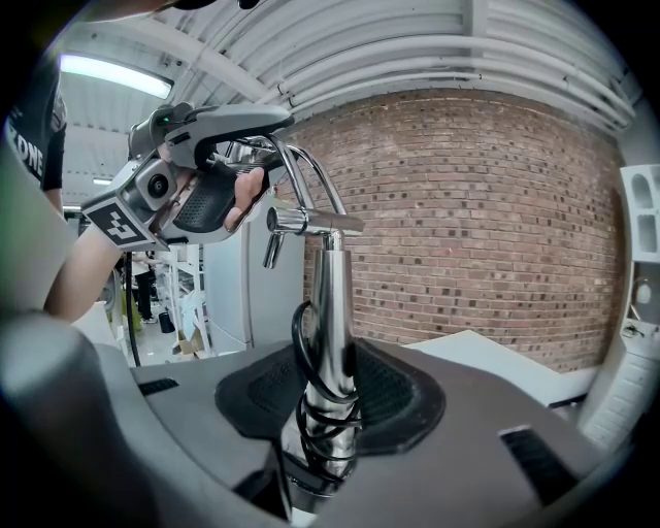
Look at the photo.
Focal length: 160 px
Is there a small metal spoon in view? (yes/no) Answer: no
Find the upright chrome stem and give the pixel. Answer: (328, 300)
